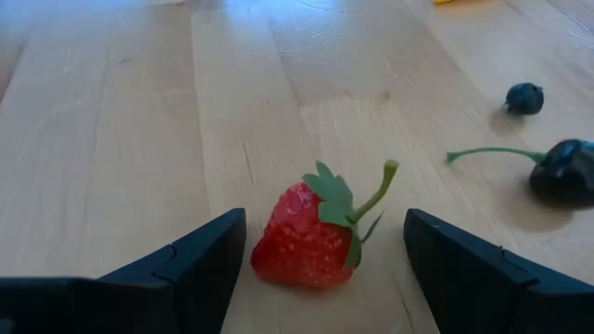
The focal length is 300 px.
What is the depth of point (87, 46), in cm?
17.4
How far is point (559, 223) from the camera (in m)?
0.113
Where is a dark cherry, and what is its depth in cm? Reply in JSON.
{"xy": [564, 173], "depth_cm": 10.9}
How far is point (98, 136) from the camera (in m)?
0.136
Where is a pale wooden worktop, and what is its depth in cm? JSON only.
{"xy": [122, 139], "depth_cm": 13.5}
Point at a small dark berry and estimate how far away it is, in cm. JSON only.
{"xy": [524, 97], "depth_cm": 13.7}
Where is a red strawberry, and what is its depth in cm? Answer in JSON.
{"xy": [311, 238], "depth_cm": 9.1}
